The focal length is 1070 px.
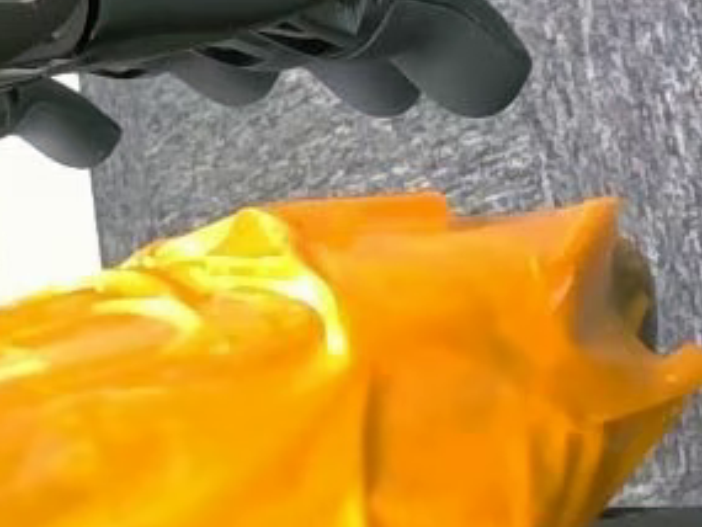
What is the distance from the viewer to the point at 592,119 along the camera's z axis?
0.596m

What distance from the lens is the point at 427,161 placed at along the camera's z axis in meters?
0.675

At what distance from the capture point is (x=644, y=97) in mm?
575

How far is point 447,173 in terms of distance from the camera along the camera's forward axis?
0.665m

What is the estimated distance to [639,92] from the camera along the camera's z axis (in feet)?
1.889

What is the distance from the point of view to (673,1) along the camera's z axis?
1.851 feet

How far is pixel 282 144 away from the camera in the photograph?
769mm
